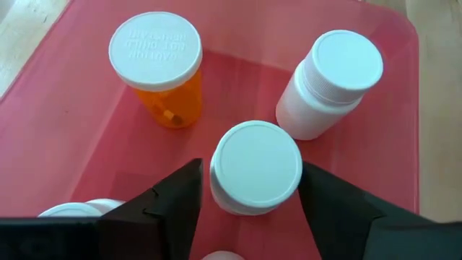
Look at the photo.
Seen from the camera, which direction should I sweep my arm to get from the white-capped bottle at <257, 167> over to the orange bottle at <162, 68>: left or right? left
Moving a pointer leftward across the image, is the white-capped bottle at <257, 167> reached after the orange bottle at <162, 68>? no
